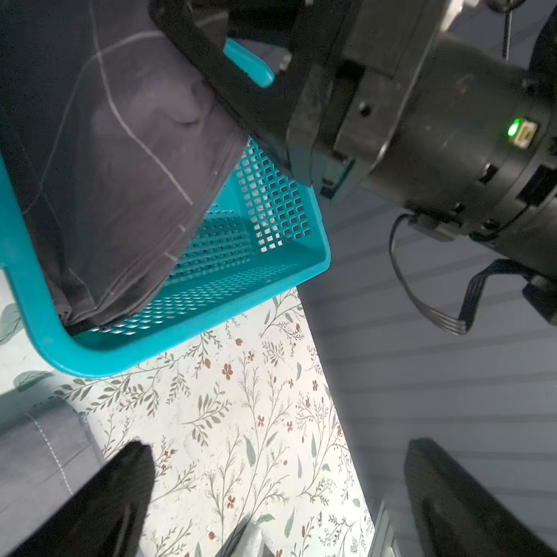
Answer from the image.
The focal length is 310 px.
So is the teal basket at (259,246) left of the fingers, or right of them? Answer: Left
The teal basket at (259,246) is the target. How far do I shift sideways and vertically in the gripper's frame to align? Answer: Left by 0.8 inches / down by 2.9 inches
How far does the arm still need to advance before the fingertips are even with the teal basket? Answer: 13.6 inches
